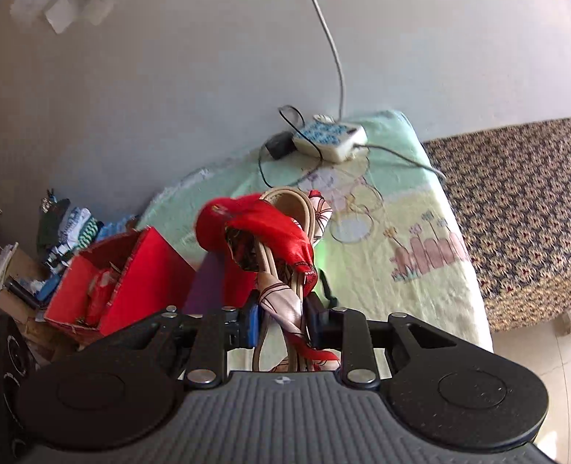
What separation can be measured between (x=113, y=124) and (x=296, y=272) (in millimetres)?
841

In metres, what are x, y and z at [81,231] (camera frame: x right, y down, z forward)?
(-0.746, -0.001, 0.796)

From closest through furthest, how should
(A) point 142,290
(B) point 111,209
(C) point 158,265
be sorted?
(A) point 142,290, (C) point 158,265, (B) point 111,209

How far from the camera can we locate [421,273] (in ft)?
0.964

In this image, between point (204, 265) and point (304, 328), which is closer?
point (304, 328)

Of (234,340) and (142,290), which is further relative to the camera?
(142,290)

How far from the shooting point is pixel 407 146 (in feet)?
1.458

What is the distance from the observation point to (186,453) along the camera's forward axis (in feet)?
0.110

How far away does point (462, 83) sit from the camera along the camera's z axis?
19.79 inches

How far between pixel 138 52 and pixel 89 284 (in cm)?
58.5

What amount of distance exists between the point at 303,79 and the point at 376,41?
19.8 cm

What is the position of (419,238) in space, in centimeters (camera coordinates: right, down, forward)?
(17.3, 0.8, 32.5)

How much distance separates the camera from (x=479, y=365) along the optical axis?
0.052 metres

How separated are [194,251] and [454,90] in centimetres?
72.0

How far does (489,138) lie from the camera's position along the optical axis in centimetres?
53.1

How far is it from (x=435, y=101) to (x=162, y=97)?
2.333ft

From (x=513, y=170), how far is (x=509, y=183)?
52mm

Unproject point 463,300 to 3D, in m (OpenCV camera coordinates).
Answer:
(0.195, 0.076, 0.247)

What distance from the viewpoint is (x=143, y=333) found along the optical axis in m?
0.072

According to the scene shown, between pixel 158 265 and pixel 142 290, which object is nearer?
pixel 142 290

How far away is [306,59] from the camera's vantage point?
1.746ft

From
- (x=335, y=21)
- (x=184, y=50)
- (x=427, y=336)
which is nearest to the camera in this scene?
(x=427, y=336)

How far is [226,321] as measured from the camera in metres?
0.092
